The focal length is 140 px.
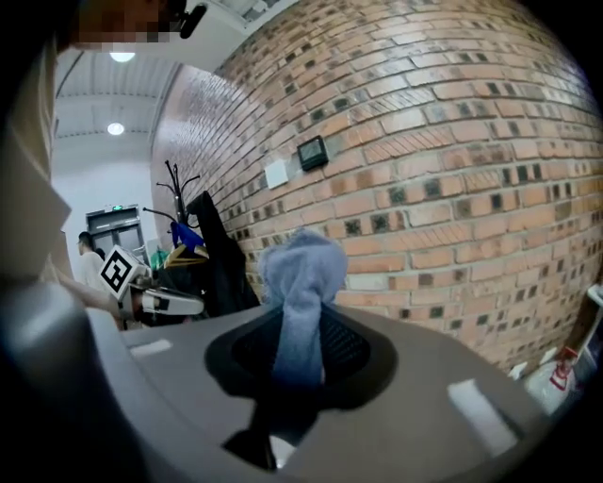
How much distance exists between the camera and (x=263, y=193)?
54.3 centimetres

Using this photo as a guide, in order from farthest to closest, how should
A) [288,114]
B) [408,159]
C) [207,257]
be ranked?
[207,257] > [288,114] > [408,159]

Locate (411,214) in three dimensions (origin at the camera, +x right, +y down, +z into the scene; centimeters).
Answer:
(27.5, -5.8, 30.3)

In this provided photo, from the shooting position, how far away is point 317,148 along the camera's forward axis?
1.235 ft

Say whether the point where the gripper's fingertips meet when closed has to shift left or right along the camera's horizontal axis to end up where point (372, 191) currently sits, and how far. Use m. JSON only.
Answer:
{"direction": "right", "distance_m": 0.193}

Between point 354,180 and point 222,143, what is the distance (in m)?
0.719

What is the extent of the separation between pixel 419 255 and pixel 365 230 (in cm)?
16.3

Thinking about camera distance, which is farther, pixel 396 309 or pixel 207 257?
pixel 207 257

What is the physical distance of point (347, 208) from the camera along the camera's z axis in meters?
0.389

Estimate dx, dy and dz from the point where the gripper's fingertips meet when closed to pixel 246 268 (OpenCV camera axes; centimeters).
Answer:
(-29.2, 11.3, 62.1)

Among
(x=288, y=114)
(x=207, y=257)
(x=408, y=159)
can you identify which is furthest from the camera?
(x=207, y=257)

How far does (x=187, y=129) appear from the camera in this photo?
34.32 inches

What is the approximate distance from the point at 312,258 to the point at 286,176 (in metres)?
0.424

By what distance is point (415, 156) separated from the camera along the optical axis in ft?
0.860

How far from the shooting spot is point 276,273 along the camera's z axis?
0.387ft

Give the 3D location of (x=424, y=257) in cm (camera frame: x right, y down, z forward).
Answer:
(32.1, 5.1, 30.3)

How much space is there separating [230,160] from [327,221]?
57.8cm

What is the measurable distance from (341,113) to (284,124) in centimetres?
20.8

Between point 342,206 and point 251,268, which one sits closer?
point 342,206

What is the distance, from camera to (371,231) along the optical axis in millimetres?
367

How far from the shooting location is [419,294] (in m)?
0.324

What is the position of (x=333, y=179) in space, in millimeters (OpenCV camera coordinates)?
(91, -168, 390)

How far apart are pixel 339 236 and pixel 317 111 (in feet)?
1.309

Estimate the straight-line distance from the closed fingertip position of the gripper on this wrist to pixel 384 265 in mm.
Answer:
356

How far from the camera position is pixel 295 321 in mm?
99

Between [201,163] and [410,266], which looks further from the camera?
[201,163]

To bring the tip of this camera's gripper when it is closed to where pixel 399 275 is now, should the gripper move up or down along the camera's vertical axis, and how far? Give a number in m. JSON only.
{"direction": "down", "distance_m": 0.055}
